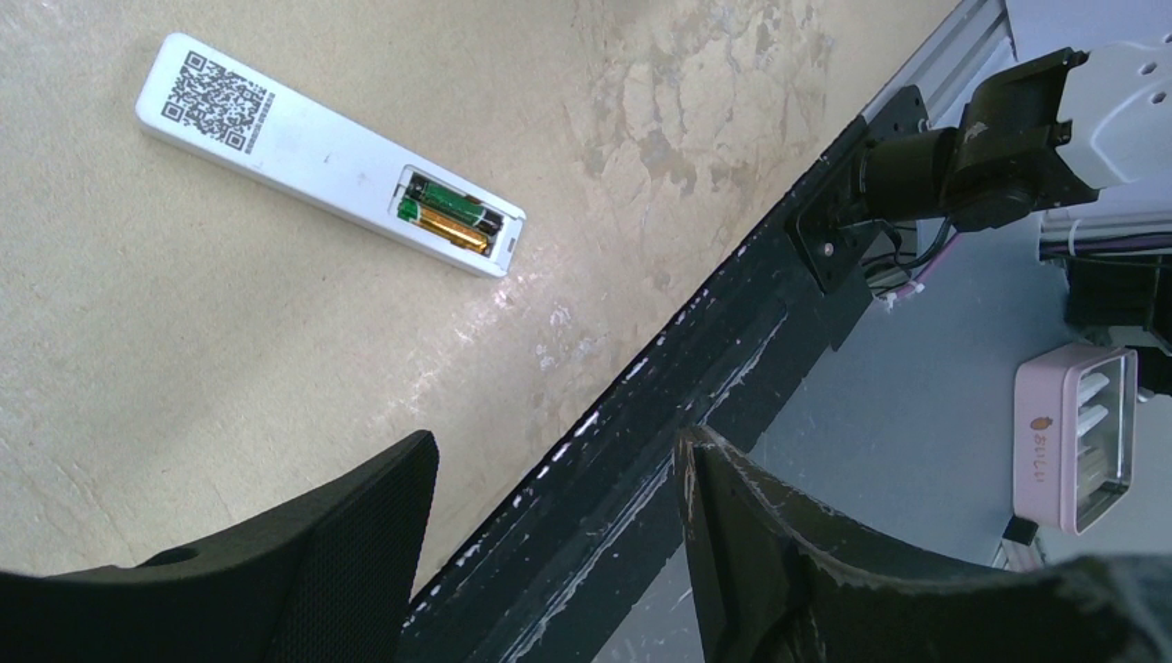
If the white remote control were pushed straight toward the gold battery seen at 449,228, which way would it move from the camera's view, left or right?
Right.
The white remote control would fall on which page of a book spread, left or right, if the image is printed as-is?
Left.
